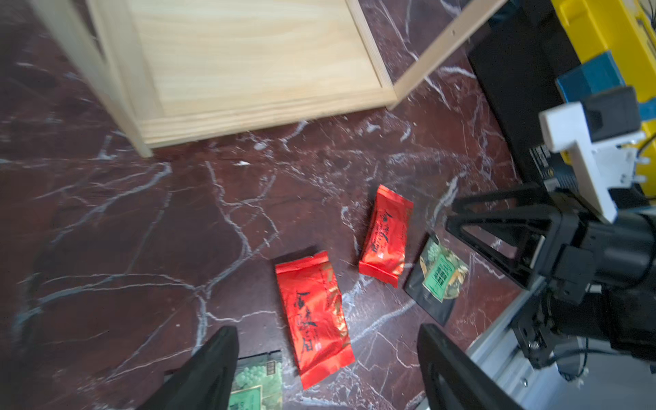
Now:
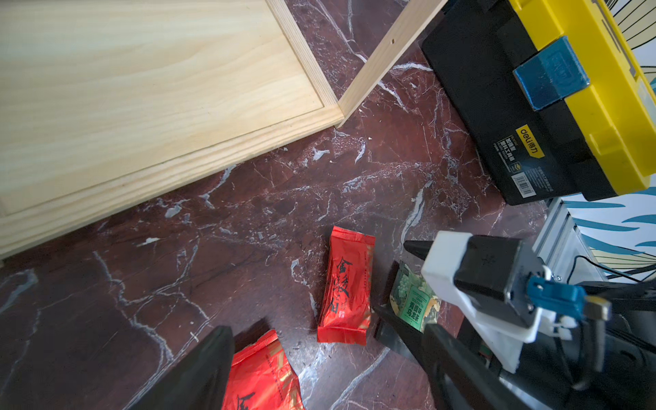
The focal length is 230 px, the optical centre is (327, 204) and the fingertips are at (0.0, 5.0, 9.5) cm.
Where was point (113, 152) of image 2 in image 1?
[232, 90]
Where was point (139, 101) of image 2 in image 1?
[251, 58]
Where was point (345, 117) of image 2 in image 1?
[398, 100]
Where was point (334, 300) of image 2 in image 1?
[375, 242]
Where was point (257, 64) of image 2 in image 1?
[333, 45]
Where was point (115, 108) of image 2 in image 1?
[235, 60]
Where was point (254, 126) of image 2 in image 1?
[328, 91]
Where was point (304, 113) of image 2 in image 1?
[366, 89]
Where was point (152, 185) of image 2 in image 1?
[254, 118]
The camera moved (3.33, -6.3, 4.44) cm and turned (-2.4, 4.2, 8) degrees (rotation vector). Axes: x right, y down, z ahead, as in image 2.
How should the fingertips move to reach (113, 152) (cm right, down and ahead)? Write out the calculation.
Match in image 1: (232, 90)
Lens distortion: small
Corrected for the turn = (232, 90) rotated by (2.4, -4.2, -8) degrees = (193, 90)
Disparity in x = 193 - 113 = 80 px
Pixels from centre = 193 - 327 = -134 px
Depth = (focal length * move right - pixels from centre * move ahead) / disparity = (230 * 3.33 - (-134) * 4.44) / 80 = (765.9 - (-594.96)) / 80 = 1360.86 / 80 = 17.0 cm
Right of the camera: about -15.9 cm
Down from the camera: about -3.6 cm
Offset = (right, down, depth) - fingertips = (-15.9, -3.6, 17.0) - (0.0, 5.0, 9.5) = (-15.9, -8.6, 7.5) cm
Between the fingers? no
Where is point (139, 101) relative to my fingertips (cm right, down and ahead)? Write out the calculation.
Match in image 1: (251, 58)
Lens distortion: small
Corrected for the turn = (251, 58) rotated by (2.4, -4.2, -8) degrees = (208, 53)
Disparity in x = 208 - 139 = 69 px
Pixels from centre = 208 - 327 = -119 px
Depth = (focal length * move right - pixels from centre * move ahead) / disparity = (230 * 3.33 - (-119) * 4.44) / 69 = (765.9 - (-528.36)) / 69 = 1294.26 / 69 = 18.8 cm
Right of the camera: about -15.4 cm
Down from the camera: about -7.9 cm
Offset = (right, down, depth) - fingertips = (-15.4, -7.9, 18.8) - (0.0, 5.0, 9.5) = (-15.4, -12.9, 9.3) cm
Between the fingers? no
